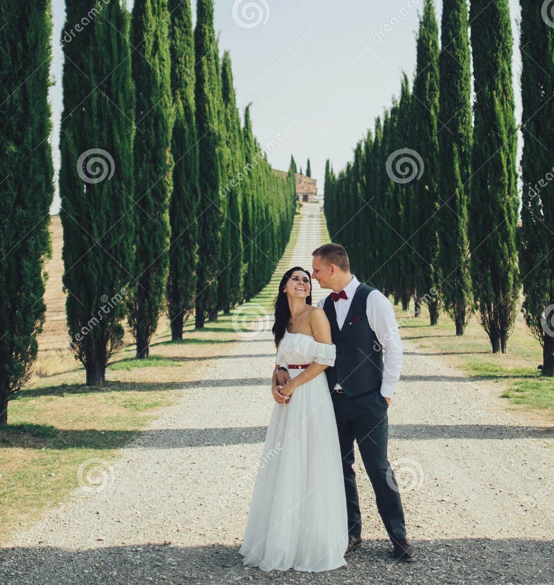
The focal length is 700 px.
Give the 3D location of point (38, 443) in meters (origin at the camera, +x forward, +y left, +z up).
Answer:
(8.24, 2.67, -1.68)

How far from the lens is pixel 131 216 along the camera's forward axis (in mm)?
12115

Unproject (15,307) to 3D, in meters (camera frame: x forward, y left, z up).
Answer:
(8.77, 3.15, -0.17)

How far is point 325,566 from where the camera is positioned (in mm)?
4536

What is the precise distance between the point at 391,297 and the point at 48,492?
1025 inches

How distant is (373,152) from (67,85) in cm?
2267

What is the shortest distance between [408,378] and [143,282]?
19.8 ft

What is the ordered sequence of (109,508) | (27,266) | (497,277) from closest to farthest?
(109,508) → (27,266) → (497,277)

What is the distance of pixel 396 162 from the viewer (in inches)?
973

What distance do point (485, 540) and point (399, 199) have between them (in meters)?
21.3

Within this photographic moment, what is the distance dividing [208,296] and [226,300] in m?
2.93

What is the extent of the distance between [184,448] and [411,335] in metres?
11.8

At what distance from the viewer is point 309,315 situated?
473cm

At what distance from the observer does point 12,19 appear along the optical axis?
8507 millimetres

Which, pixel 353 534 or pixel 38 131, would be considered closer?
pixel 353 534

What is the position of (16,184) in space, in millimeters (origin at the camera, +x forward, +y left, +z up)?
(8616, 3105, 1297)

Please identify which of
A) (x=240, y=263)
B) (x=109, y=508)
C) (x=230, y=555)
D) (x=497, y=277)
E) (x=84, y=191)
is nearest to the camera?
(x=230, y=555)

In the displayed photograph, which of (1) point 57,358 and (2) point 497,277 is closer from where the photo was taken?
(2) point 497,277

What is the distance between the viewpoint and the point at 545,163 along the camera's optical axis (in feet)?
37.2

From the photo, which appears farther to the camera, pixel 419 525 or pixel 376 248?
pixel 376 248

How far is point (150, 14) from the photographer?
47.8 feet

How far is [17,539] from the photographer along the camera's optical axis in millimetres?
5288

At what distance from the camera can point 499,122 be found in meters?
14.3
